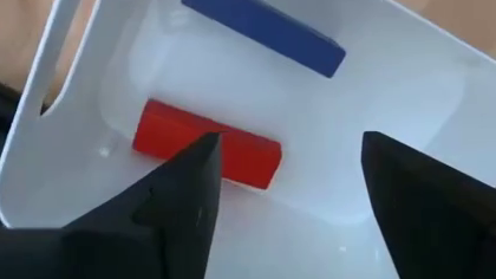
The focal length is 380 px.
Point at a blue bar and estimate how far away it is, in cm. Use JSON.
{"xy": [262, 21], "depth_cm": 18.4}
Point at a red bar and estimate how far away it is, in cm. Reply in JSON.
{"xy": [168, 129], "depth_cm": 19.4}
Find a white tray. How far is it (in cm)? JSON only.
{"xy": [428, 116], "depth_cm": 21.5}
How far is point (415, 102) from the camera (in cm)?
21.2
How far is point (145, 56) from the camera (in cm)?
19.7
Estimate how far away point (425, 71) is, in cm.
20.4
